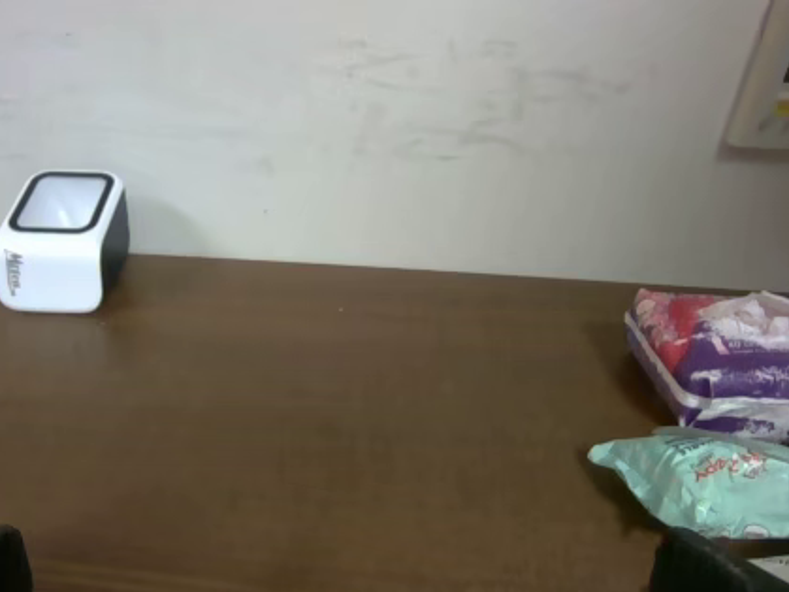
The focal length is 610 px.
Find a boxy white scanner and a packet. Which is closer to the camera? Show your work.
Boxy white scanner: pixel (59, 251), depth ~ 49.5 cm
Packet: pixel (727, 487), depth ~ 31.2 cm
Depths: 31.2 < 49.5
Closer: packet
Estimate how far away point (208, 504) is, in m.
0.34
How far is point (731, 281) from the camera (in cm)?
63.2
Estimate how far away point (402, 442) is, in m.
0.39
